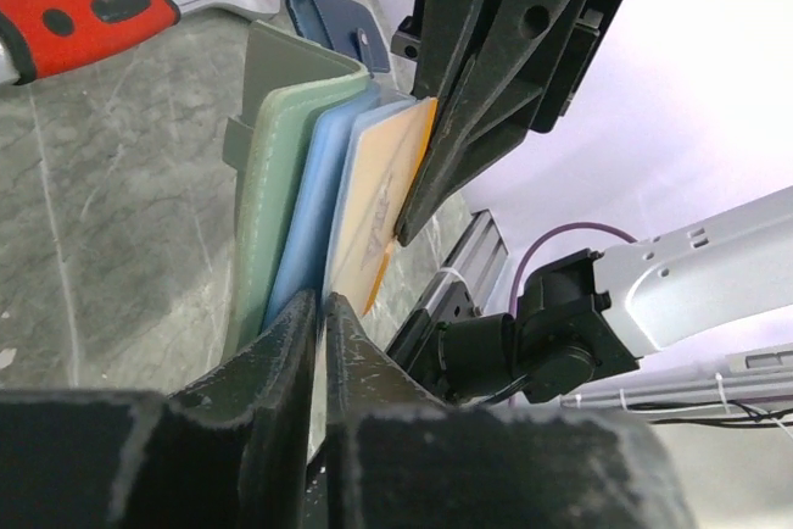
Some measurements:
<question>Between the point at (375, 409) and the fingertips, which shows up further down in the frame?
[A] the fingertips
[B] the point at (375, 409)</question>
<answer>[B] the point at (375, 409)</answer>
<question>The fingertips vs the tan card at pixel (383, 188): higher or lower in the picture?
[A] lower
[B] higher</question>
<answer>[A] lower</answer>
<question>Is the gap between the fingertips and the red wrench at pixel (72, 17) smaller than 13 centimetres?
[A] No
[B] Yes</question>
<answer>[A] No</answer>
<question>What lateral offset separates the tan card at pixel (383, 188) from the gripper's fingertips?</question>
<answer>right 1.7 centimetres</answer>
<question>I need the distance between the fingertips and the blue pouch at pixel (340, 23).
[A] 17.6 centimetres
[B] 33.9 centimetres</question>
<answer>[B] 33.9 centimetres</answer>
